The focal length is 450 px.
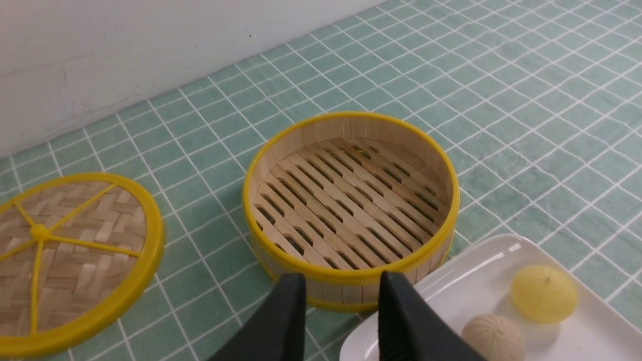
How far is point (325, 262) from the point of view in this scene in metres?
0.435

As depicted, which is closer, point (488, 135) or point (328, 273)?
point (328, 273)

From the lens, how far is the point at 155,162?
0.587 metres

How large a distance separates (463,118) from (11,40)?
0.572 metres

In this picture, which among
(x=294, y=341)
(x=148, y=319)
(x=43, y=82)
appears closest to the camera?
(x=294, y=341)

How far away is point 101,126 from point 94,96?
4.3 centimetres

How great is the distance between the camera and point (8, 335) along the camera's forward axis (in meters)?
0.409

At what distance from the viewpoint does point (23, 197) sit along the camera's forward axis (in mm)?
523

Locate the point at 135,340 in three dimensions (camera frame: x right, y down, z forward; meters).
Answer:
(-0.176, 0.144, 0.425)

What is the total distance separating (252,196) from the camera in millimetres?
483

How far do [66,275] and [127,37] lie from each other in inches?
12.90

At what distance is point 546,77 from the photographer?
0.689 metres

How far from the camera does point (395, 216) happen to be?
0.474 metres

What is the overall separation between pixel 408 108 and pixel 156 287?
40.7 cm

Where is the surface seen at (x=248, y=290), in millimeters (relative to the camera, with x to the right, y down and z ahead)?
(-77, 105, 456)

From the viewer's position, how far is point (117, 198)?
52.0 cm

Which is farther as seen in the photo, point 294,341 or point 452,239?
point 452,239

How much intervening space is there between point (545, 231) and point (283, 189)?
28.9 centimetres

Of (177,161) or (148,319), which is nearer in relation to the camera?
(148,319)

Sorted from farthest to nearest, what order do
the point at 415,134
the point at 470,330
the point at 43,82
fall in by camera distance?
the point at 43,82 → the point at 415,134 → the point at 470,330

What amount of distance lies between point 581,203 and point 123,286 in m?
0.500

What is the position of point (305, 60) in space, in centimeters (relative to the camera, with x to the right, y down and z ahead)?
(-3.2, -20.5, 74.2)

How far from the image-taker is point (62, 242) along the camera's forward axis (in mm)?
472
